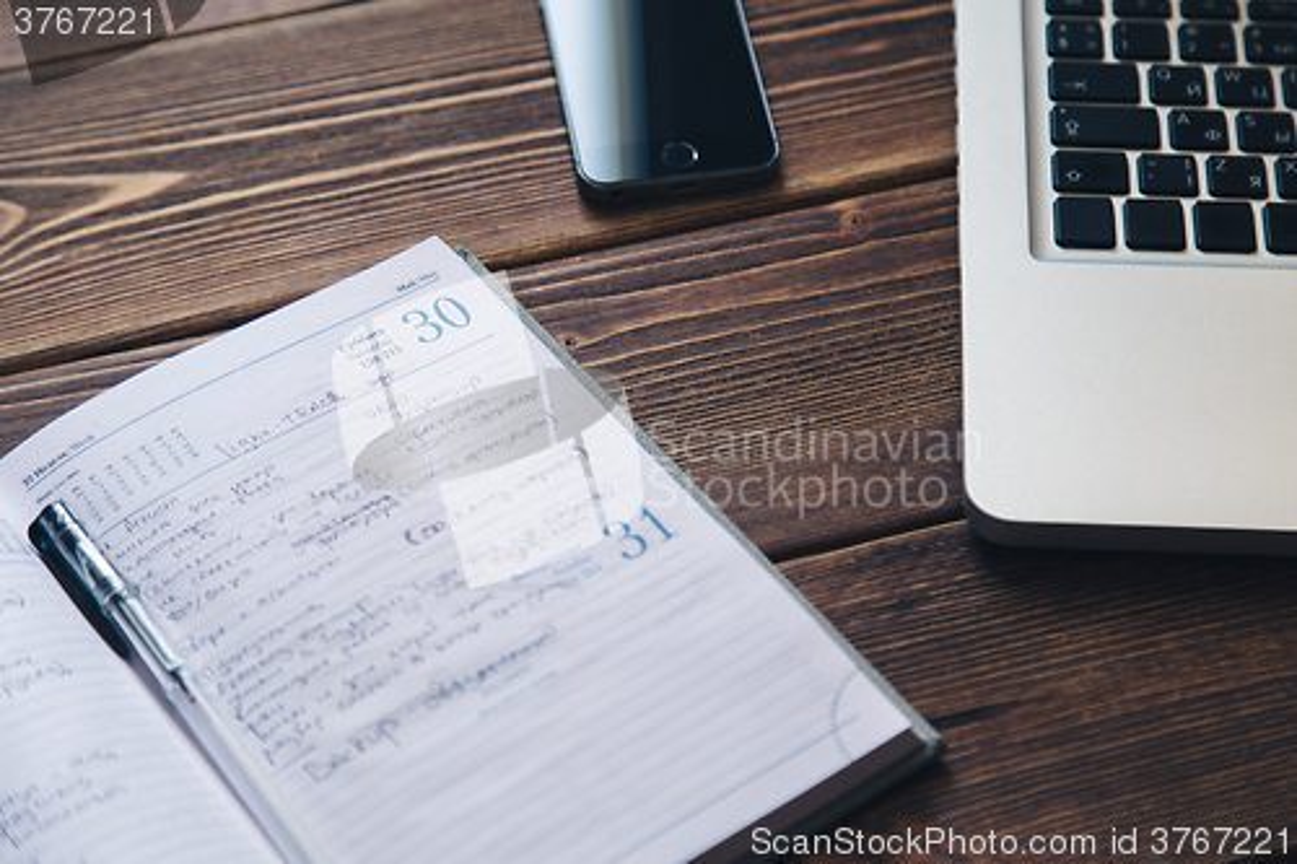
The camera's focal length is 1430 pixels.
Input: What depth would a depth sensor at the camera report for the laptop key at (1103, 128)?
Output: approximately 37.2 cm
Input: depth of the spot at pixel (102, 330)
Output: approximately 38.3 cm
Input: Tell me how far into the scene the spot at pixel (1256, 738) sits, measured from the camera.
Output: approximately 33.0 cm
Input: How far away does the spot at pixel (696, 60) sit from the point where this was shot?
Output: approximately 41.0 cm
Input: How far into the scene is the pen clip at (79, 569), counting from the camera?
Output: approximately 33.4 cm
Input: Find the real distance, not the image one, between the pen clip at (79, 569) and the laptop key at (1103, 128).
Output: approximately 27.7 cm
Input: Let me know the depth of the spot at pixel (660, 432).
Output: approximately 36.7 cm
